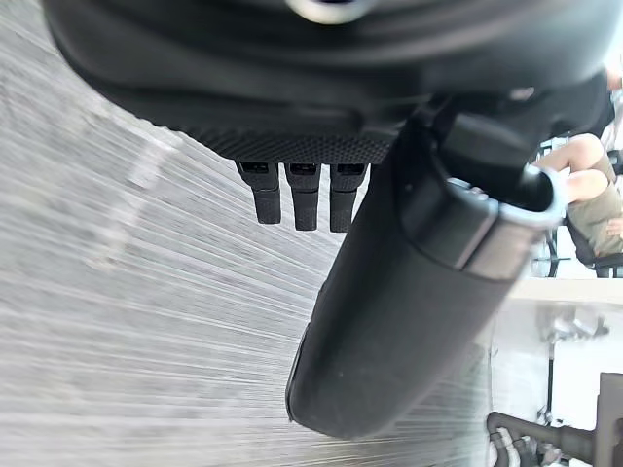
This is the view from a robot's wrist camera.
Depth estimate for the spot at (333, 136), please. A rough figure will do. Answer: ~3 inches
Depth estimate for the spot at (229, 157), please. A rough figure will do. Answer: ~3 inches
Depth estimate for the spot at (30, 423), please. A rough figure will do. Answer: ~17 inches
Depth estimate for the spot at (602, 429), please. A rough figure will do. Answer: ~24 inches
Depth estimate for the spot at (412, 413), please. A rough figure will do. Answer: ~46 inches
